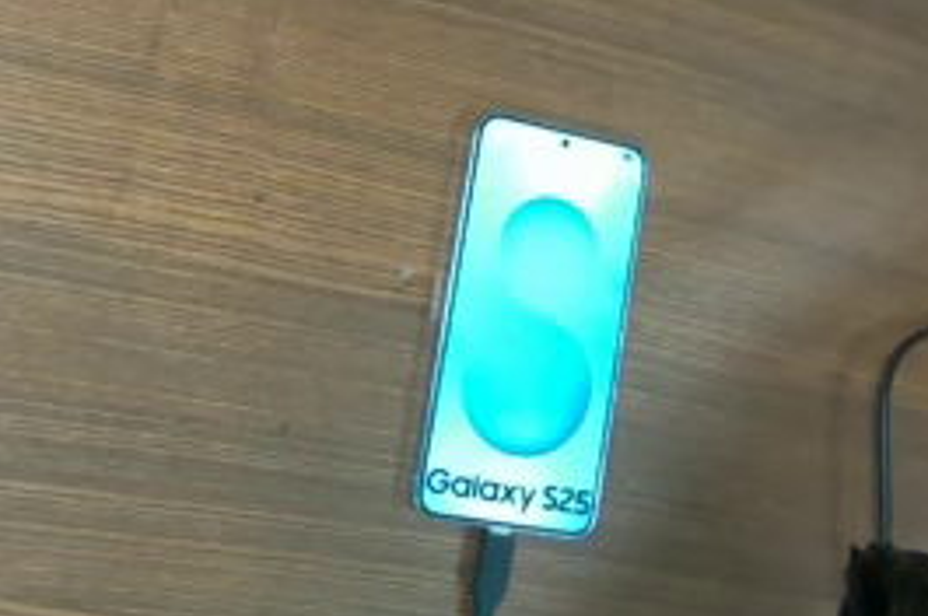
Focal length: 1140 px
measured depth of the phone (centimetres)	41.6
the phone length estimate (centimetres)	14.6
